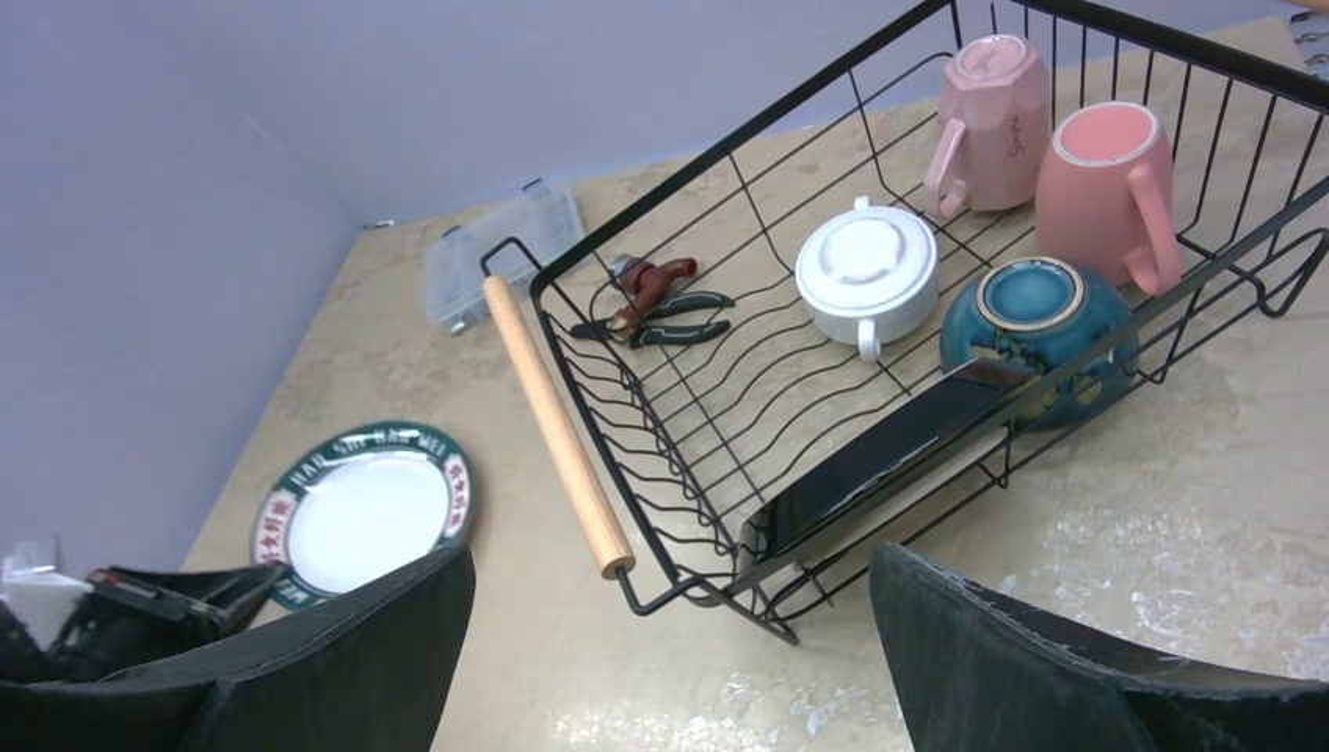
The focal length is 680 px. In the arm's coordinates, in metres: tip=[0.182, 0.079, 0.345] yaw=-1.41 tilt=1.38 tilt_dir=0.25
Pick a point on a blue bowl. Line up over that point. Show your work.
Blue bowl: pixel (1039, 306)
Spot straight below the gripper: (910, 749)
Offset right in the picture: about 0.138 m
Offset up in the picture: about 0.224 m
Picture right, in the arm's axes = (cos(yaw), sin(yaw)) = (cos(-1.41), sin(-1.41)) = (0.160, -0.987)
Picture up, in the arm's axes = (-sin(yaw), cos(yaw)) = (0.987, 0.160)
Move = offset right * picture right + offset up * picture up = 0.138 * (0.160, -0.987) + 0.224 * (0.987, 0.160) = (0.243, -0.100) m
New position = tip + move = (0.182, 0.079) + (0.243, -0.100) = (0.425, -0.021) m
Distance to move = sqrt(0.243^2 + (-0.100)^2) = 0.263 m
Already lined up (within 0.02 m)? 0.263 >= 0.02, so no
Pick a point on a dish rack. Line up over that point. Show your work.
Dish rack: pixel (717, 415)
Spot straight below the gripper: (910, 749)
Offset right in the picture: about -0.108 m
Offset up in the picture: about 0.262 m
Picture right, in the arm's axes = (cos(yaw), sin(yaw)) = (cos(-1.41), sin(-1.41)) = (0.160, -0.987)
Picture up, in the arm's axes = (-sin(yaw), cos(yaw)) = (0.987, 0.160)
Move = offset right * picture right + offset up * picture up = -0.108 * (0.160, -0.987) + 0.262 * (0.987, 0.160) = (0.241, 0.149) m
New position = tip + move = (0.182, 0.079) + (0.241, 0.149) = (0.423, 0.228) m
Distance to move = sqrt(0.241^2 + 0.149^2) = 0.283 m
Already lined up (within 0.02 m)? 0.283 >= 0.02, so no
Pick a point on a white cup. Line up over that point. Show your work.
White cup: pixel (865, 270)
Spot straight below the gripper: (910, 749)
Offset right in the picture: about 0.043 m (as if seen from straight overhead; perspective puts the point's pixel left of the landing spot)
Offset up in the picture: about 0.307 m
Picture right, in the arm's axes = (cos(yaw), sin(yaw)) = (cos(-1.41), sin(-1.41)) = (0.160, -0.987)
Picture up, in the arm's axes = (-sin(yaw), cos(yaw)) = (0.987, 0.160)
Move = offset right * picture right + offset up * picture up = 0.043 * (0.160, -0.987) + 0.307 * (0.987, 0.160) = (0.310, 0.007) m
New position = tip + move = (0.182, 0.079) + (0.310, 0.007) = (0.492, 0.086) m
Distance to move = sqrt(0.310^2 + 0.007^2) = 0.310 m
Already lined up (within 0.02 m)? 0.310 >= 0.02, so no
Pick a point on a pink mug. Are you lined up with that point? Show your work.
Pink mug: pixel (1105, 176)
Spot straight below the gripper: (910, 749)
Offset right in the picture: about 0.194 m
Offset up in the picture: about 0.285 m
Picture right, in the arm's axes = (cos(yaw), sin(yaw)) = (cos(-1.41), sin(-1.41)) = (0.160, -0.987)
Picture up, in the arm's axes = (-sin(yaw), cos(yaw)) = (0.987, 0.160)
Move = offset right * picture right + offset up * picture up = 0.194 * (0.160, -0.987) + 0.285 * (0.987, 0.160) = (0.312, -0.146) m
New position = tip + move = (0.182, 0.079) + (0.312, -0.146) = (0.494, -0.067) m
Distance to move = sqrt(0.312^2 + (-0.146)^2) = 0.344 m
Lined up (within 0.02 m)? 0.344 >= 0.02, so no
